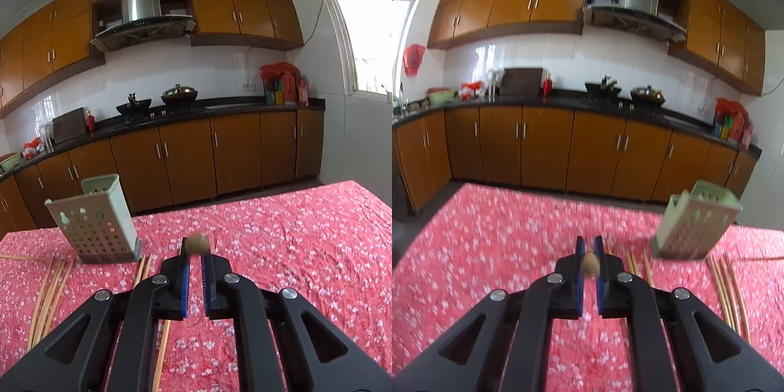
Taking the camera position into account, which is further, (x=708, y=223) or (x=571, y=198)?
(x=571, y=198)

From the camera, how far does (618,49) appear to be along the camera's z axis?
4.546ft

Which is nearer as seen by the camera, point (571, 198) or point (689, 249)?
point (689, 249)

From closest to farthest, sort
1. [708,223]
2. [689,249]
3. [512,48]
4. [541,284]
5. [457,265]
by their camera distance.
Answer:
[541,284], [457,265], [708,223], [689,249], [512,48]

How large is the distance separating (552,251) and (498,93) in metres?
1.891

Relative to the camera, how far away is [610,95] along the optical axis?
4.409ft

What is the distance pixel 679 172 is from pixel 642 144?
1.461ft

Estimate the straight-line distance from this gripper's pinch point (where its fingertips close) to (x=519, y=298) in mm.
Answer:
70

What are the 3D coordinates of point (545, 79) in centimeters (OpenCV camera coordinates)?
(-41.2, -112.3, 150.9)

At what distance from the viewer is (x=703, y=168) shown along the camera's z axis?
4.726 ft

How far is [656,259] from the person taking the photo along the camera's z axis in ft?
1.053

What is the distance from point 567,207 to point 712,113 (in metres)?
2.210

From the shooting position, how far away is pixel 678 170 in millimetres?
1463

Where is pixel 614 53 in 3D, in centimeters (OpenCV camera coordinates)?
(25.6, -139.8, 141.0)

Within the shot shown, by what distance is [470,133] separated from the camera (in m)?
1.256

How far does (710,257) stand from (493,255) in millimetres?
436

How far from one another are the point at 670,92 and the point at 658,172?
37.49 inches

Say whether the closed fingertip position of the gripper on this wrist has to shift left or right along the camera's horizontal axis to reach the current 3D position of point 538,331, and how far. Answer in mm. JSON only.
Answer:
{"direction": "left", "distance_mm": 17}

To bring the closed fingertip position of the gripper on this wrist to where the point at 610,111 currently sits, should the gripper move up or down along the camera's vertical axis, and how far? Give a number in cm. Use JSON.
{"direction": "up", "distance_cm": 63.4}

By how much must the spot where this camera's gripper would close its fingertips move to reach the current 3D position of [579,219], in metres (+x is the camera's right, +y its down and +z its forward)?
(-0.019, 0.014, 0.253)

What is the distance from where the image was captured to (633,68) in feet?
4.894

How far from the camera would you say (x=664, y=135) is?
1.302m

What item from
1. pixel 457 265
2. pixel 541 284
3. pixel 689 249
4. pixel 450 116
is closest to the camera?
pixel 541 284

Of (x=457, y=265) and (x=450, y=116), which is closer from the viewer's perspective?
(x=457, y=265)

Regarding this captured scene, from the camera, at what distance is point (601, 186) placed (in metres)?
1.550

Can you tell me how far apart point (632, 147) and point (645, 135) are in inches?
5.63

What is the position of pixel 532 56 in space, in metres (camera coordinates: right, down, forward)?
(-0.556, -1.393, 1.408)
